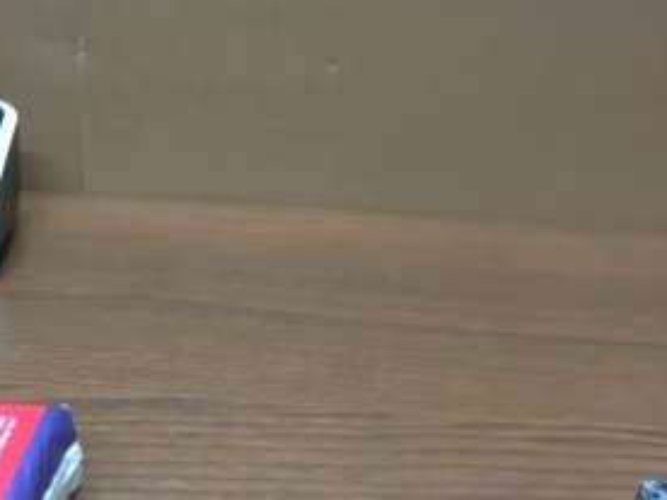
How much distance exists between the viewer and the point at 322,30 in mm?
566

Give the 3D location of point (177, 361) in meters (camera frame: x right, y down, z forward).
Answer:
(-0.087, 0.062, 0.430)

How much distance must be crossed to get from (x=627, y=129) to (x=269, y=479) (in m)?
0.401

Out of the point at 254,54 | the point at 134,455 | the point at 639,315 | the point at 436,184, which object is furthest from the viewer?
the point at 436,184

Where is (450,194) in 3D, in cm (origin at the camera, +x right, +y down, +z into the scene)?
(9.0, -4.4, 63.0)

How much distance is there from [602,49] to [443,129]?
0.122 m

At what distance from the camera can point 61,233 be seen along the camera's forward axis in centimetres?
55.8

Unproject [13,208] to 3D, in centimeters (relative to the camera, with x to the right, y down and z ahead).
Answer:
(-22.6, -2.9, 53.0)

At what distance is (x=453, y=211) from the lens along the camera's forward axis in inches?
25.10

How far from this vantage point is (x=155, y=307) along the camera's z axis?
1.566 ft

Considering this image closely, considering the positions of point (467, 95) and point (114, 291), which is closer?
point (114, 291)

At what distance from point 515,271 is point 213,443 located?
274 millimetres

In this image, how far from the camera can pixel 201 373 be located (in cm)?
42.3

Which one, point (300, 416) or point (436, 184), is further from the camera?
point (436, 184)

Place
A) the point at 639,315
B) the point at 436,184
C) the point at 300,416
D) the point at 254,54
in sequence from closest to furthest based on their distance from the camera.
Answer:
the point at 300,416 < the point at 639,315 < the point at 254,54 < the point at 436,184

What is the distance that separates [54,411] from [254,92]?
0.345 meters

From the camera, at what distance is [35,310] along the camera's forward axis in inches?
18.16

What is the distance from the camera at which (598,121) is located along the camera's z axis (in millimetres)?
606

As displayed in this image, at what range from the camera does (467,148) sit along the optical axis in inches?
24.09

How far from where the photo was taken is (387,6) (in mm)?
559

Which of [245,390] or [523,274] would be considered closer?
[245,390]

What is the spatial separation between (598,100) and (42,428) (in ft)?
1.535

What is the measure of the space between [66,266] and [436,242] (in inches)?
10.51
